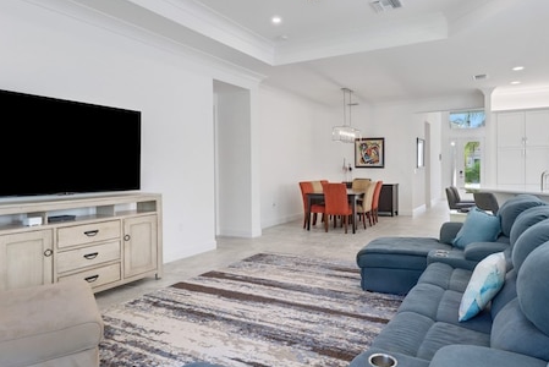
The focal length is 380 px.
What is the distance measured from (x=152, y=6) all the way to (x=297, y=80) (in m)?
3.32

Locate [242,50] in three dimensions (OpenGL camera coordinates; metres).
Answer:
(-0.41, 1.81, -5.24)

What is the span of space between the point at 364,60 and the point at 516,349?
194 inches

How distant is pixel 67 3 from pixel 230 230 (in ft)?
13.6

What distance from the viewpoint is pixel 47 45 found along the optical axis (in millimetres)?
3771

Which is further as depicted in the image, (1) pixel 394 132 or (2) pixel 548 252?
(1) pixel 394 132

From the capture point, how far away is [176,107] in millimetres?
5123

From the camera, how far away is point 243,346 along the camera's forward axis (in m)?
2.54

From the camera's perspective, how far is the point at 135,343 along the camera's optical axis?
2.67 m

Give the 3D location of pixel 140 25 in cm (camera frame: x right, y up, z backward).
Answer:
(-146, 174, -433)

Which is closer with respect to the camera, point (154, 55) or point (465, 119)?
point (154, 55)

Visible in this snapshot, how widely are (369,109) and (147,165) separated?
635 centimetres

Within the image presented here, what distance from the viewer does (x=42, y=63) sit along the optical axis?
374cm

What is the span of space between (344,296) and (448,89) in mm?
5887

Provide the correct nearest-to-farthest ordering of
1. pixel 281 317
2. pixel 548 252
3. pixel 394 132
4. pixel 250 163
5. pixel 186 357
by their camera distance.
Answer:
pixel 548 252 → pixel 186 357 → pixel 281 317 → pixel 250 163 → pixel 394 132

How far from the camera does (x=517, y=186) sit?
714 centimetres

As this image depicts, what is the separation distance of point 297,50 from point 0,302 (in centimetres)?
464

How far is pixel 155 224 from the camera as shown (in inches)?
165

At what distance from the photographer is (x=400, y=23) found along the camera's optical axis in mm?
4721

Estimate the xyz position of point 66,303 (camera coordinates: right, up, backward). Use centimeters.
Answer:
(-115, -68, -222)

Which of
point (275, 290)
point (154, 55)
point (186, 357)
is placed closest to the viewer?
point (186, 357)

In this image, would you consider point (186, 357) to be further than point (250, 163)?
No

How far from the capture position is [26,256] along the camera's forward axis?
123 inches
